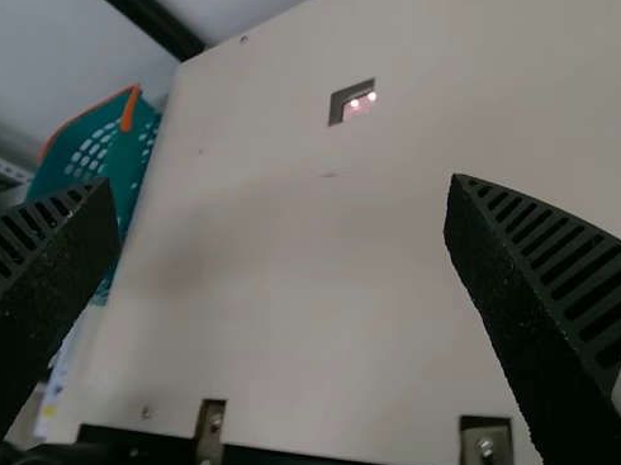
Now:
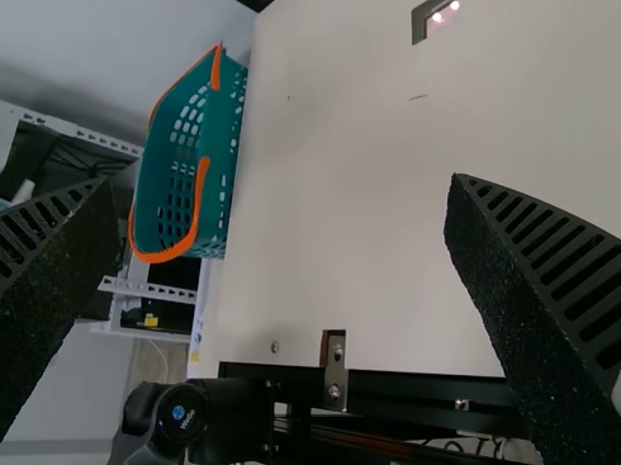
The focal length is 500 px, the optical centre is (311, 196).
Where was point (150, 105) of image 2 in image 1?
[47, 131]
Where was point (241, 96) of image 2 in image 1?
[150, 140]
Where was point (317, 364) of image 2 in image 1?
[191, 435]
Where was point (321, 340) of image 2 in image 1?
[199, 409]
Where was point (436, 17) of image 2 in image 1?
[354, 103]
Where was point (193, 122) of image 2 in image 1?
[93, 157]
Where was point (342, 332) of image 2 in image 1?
[223, 402]
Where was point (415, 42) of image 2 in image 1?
[330, 124]
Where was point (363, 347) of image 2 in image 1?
[242, 421]
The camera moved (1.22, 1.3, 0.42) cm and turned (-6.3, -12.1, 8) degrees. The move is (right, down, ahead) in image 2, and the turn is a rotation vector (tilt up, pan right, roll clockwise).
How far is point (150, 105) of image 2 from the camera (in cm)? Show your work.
Same point in image 1: (47, 131)
Lens distortion: small
Without the rotation = (47, 131) rotated by (6.3, 12.1, -8) degrees = (157, 110)
Disparity in x = 157 - 150 = 7 px, too small to triangulate
Depth by eye: about 136.6 cm
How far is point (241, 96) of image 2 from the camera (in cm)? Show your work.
Same point in image 1: (150, 140)
Lens distortion: small
Without the rotation = (150, 140) rotated by (6.3, 12.1, -8) degrees = (249, 102)
Disparity in x = 249 - 241 = 8 px, too small to triangulate
Depth by eye: about 86.8 cm
